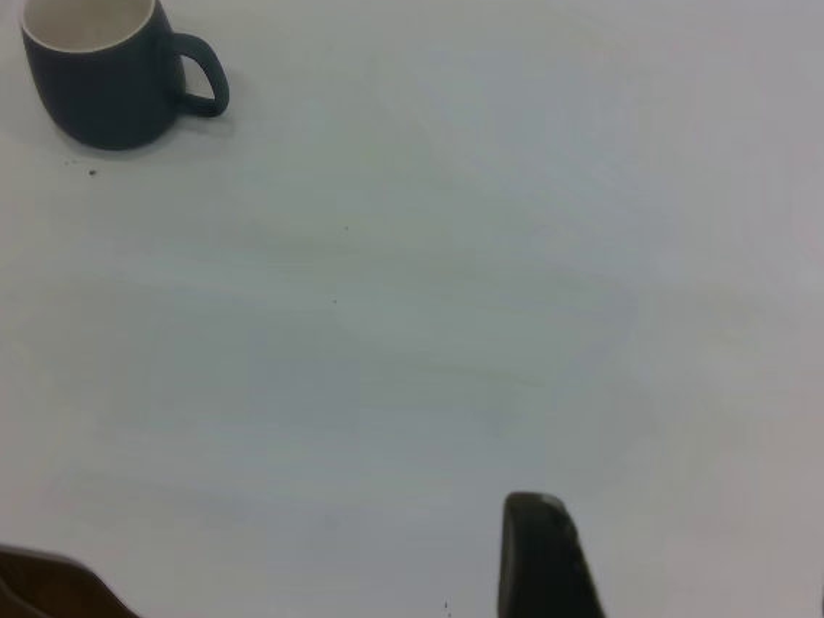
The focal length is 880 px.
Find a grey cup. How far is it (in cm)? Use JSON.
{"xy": [99, 81], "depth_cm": 51.8}
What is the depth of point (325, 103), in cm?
60.4
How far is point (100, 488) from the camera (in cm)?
47.6
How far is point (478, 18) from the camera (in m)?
0.640
